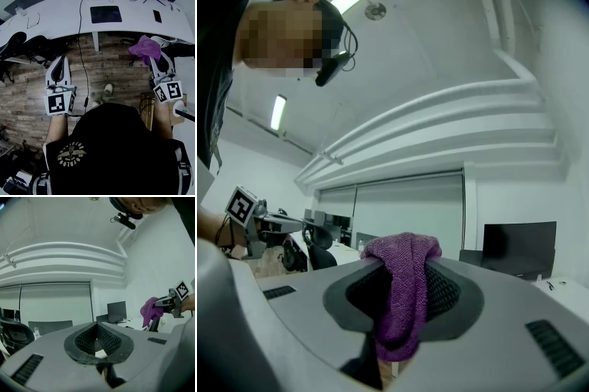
[request] Depth of pixel <408, 244> from the viewer?
[reply] Around 0.09m.
[request] Depth of pixel <364, 147> from the viewer?
[reply] Around 1.33m.
[request] Depth of pixel <426, 212> from the viewer?
[reply] Around 1.28m.
